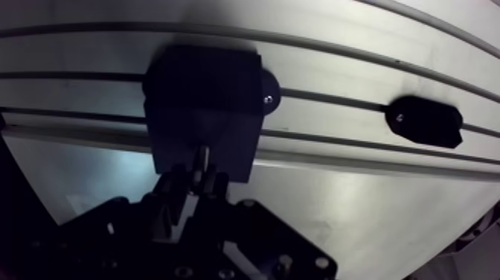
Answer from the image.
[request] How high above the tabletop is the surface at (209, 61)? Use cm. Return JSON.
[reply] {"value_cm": 2.3}
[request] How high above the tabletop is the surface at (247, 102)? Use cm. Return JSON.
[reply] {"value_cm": 6.5}
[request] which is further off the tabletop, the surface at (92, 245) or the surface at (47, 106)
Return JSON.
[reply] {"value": "surface at (92, 245)"}
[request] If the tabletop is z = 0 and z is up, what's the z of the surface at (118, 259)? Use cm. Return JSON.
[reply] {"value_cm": 17.7}
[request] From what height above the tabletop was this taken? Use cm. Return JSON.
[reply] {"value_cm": 21.2}
